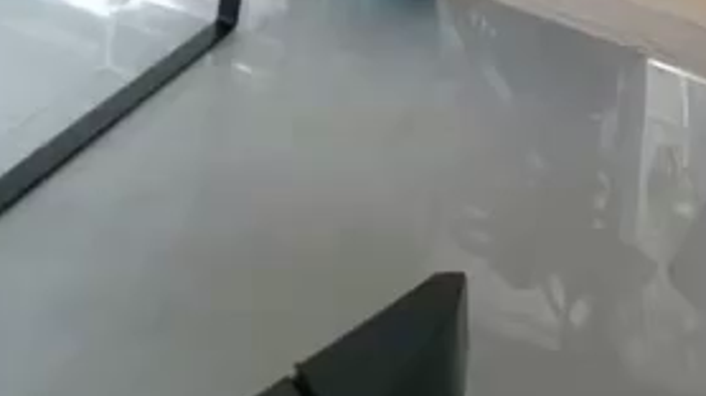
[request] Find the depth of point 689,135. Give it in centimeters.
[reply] 47.8 centimeters
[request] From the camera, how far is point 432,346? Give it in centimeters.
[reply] 8.5 centimeters
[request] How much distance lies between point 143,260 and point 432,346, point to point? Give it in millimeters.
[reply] 245 millimeters
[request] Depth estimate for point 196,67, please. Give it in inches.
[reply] 17.0 inches
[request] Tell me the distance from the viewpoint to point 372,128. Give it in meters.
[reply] 0.417 meters
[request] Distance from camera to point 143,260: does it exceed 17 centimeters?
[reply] yes
